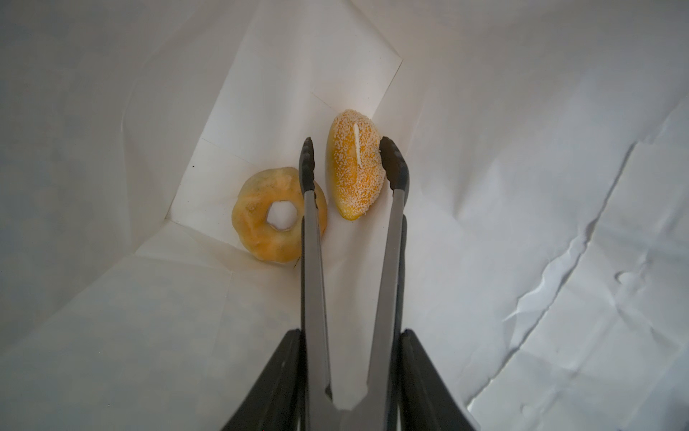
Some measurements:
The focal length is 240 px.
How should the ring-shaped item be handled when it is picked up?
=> Grip it gently, without squashing it
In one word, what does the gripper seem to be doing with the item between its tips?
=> Grasping
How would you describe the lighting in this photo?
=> Dim and soft, with darkened corners
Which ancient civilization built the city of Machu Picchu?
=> The Inca built Machu Picchu in the 15th century.
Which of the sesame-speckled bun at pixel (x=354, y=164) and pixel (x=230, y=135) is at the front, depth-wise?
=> That would be the sesame-speckled bun at pixel (x=354, y=164).
